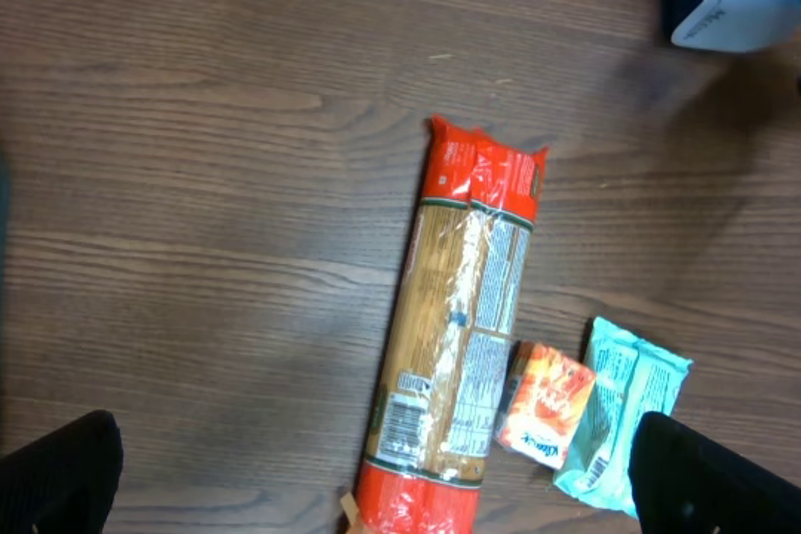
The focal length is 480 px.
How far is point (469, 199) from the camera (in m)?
0.328
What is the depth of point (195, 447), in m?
0.328
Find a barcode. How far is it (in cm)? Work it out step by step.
Location: (401, 436)
Edges: (397, 463), (407, 400)
Span in the image = sqrt((407 - 397)^2 + (463 - 400)^2) = 64 px
True span ≈ 4.1 cm
Distance from the camera = focal length * true span / span in the image = 480 * 4.1 / 64 = 30.7 cm
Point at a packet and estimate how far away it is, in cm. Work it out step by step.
Location: (641, 371)
Edges: (586, 502), (643, 340)
Span in the image = sqrt((643 - 586)^2 + (502 - 340)^2) = 172 px
True span ≈ 12.4 cm
Distance from the camera = focal length * true span / span in the image = 480 * 12.4 / 172 = 34.6 cm
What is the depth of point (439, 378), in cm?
31.7
